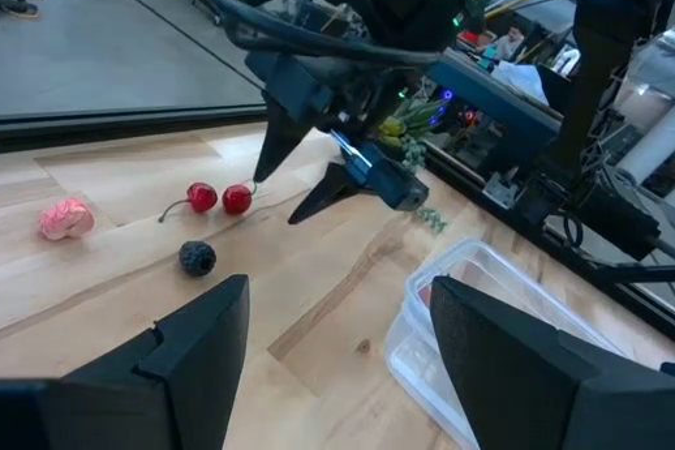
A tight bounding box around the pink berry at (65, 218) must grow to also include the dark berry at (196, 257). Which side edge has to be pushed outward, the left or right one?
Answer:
Right
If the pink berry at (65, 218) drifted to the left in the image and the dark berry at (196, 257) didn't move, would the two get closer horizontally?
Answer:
No
